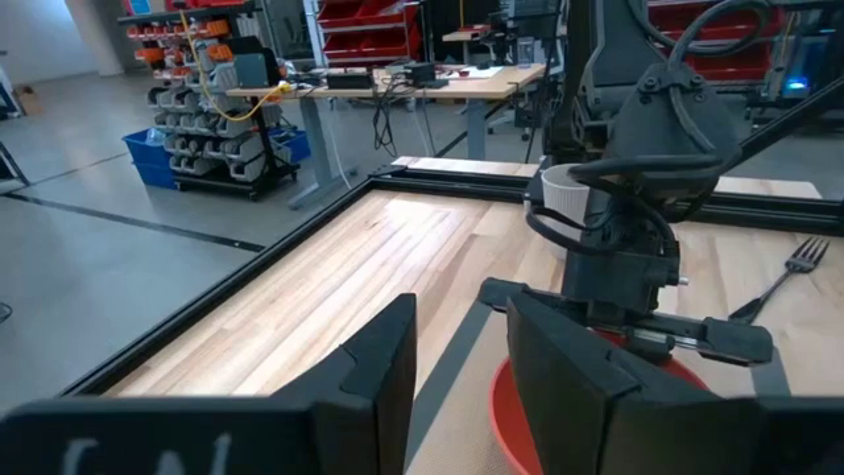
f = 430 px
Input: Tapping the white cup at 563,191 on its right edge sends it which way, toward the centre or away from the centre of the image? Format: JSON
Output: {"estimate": "toward the centre"}
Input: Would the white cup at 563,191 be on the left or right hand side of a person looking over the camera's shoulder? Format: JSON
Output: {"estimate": "right"}
